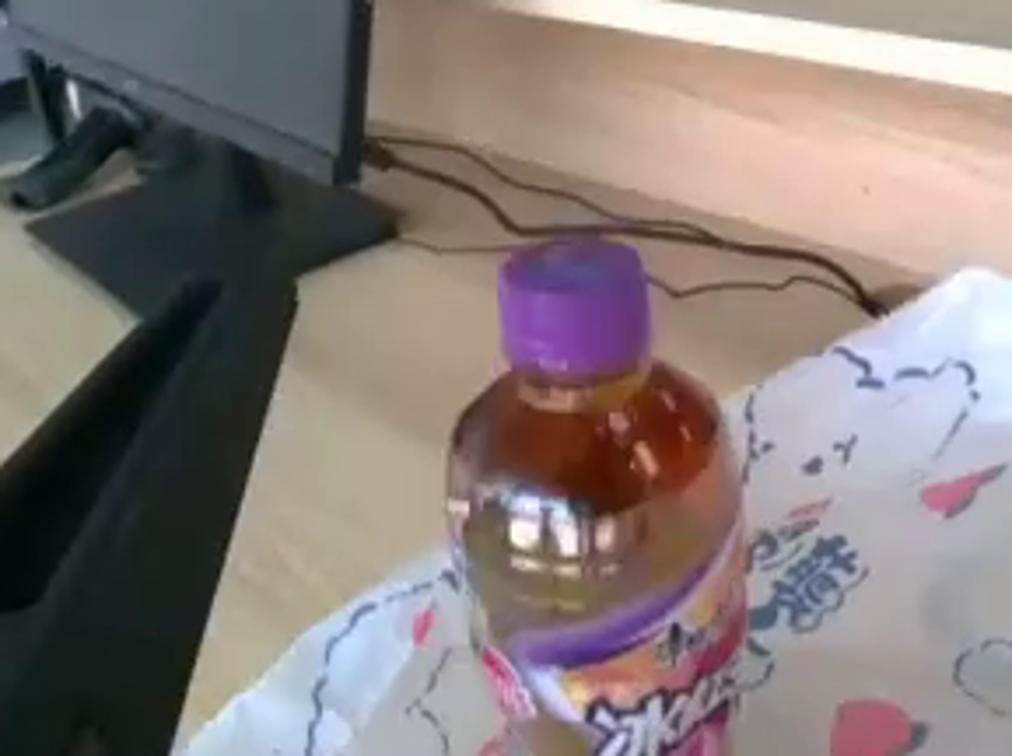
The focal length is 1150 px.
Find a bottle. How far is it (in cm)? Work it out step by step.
Location: (590, 456)
Endpoints: (461, 567), (744, 561)
Size in the image = √((744 − 461)² + (567 − 561)²) = 283 px
Real size ≈ 6.1 cm
Depth = focal length × real size / size in the image = 1150 × 6.1 / 283 = 24.8 cm
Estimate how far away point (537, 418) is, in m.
0.23
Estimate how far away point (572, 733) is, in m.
0.25
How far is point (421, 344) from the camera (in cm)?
57.9
